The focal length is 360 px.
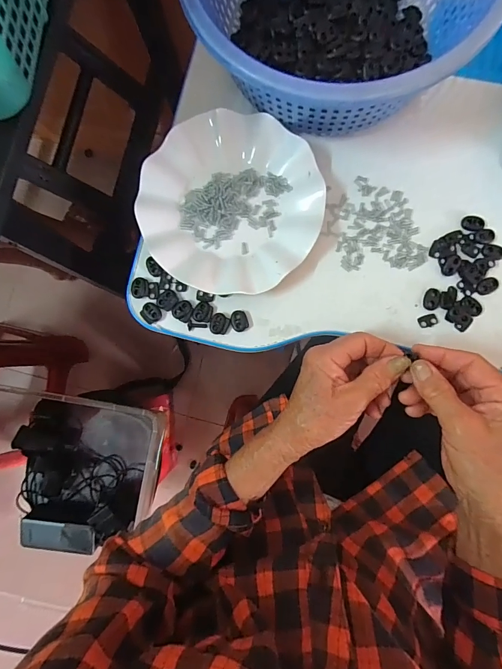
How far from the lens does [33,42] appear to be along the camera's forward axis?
27.5 cm

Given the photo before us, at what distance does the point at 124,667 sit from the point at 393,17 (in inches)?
23.74

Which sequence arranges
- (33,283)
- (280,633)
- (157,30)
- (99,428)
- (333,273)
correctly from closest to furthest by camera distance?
(280,633), (333,273), (157,30), (99,428), (33,283)

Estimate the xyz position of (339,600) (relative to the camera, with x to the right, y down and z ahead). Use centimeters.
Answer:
(6.9, 20.8, 28.0)

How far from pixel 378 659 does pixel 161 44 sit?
2.325 ft

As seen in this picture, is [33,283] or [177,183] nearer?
[177,183]

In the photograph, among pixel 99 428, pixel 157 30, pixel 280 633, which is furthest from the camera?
pixel 99 428

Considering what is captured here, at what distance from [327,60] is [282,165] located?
0.320 feet

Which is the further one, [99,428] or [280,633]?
[99,428]

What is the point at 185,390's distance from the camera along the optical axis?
100.5cm

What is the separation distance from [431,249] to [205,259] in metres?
0.229

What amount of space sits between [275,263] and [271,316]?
5.3 cm

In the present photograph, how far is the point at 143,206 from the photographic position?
14.20 inches

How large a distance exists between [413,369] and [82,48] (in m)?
0.540

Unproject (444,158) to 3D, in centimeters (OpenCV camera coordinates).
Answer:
(20.2, -18.4, 37.2)

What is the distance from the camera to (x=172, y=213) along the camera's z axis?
0.375 m

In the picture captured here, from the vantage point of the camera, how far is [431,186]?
36.7cm

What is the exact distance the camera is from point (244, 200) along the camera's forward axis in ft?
1.213

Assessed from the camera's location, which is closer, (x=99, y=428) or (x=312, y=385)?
(x=312, y=385)

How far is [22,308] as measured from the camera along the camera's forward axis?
1030 mm

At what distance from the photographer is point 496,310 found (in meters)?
0.353

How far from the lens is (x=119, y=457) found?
67.2 centimetres

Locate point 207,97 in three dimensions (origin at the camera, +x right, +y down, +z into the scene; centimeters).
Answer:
(-4.8, -25.9, 39.0)
